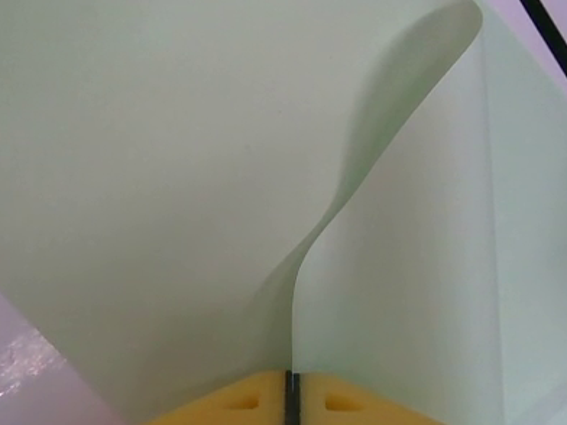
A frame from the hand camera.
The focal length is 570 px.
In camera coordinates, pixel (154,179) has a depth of 0.095 m.
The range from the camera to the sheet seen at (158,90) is 0.095 m.
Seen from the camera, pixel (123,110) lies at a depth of 0.094 m.
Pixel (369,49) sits 0.102 m from the camera.
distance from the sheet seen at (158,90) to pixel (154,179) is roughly 0.015 m
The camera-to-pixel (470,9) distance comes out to 0.105 m.
